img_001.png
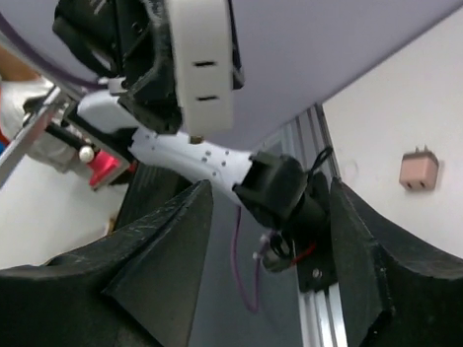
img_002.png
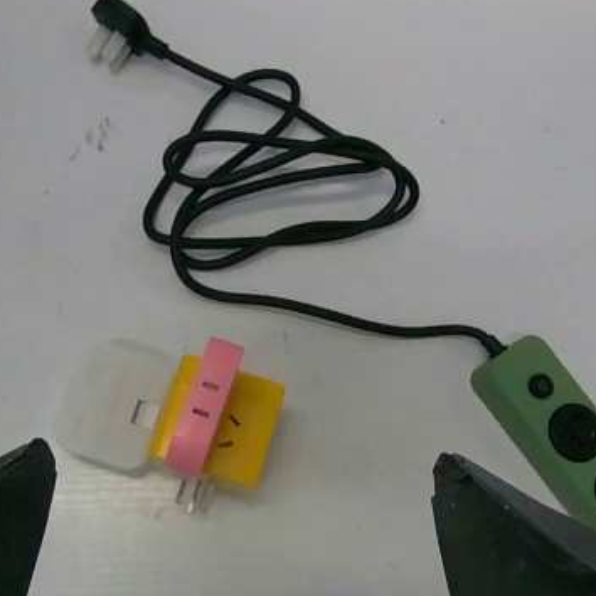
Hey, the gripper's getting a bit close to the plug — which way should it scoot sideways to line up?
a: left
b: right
a

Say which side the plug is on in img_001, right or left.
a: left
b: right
b

